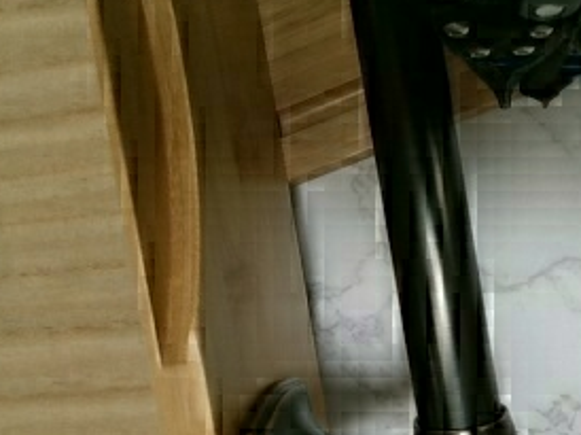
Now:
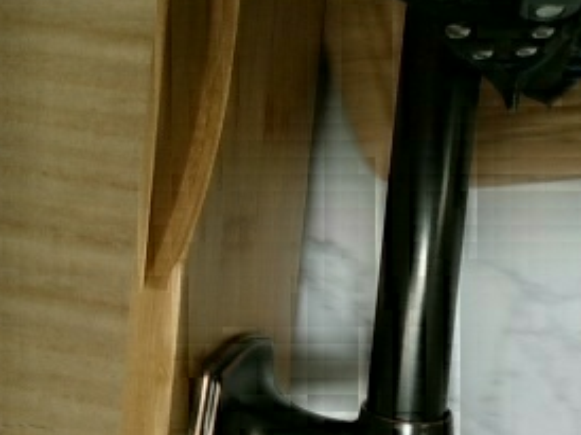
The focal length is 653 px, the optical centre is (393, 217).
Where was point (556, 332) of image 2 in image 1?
[347, 321]
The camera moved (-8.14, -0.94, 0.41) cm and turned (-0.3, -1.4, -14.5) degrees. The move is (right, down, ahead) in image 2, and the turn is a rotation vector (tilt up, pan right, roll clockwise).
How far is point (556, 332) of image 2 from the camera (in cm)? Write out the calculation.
In image 1: (347, 321)
Lens distortion: small
Without the rotation = (347, 321) rotated by (0.3, 1.4, 14.5) degrees = (339, 305)
Parallax in x = 339 - 556 = -217 px
Pixels from centre = 339 - 393 = -54 px
Depth = (focal length * move right - pixels from centre * move ahead) / parallax = (653 * (-8.14) - (-54) * 0.41) / (-217) = (-5315.42 - (-22.14)) / (-217) = -5293.28 / (-217) = 24.4 cm
